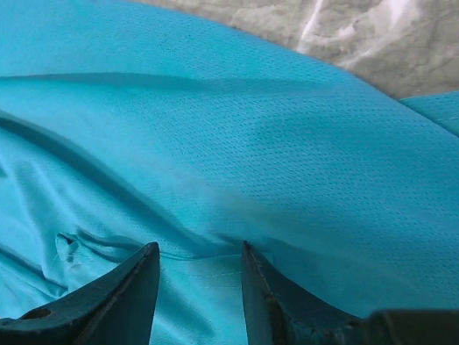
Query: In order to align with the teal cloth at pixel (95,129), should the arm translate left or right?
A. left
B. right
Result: A. left
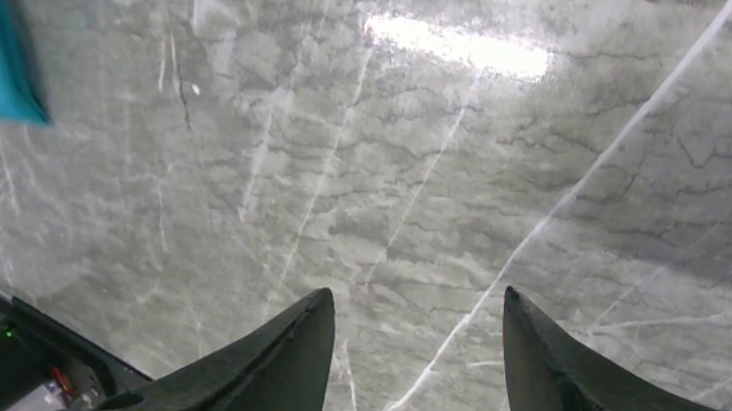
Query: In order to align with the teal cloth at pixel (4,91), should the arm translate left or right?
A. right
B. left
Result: B. left
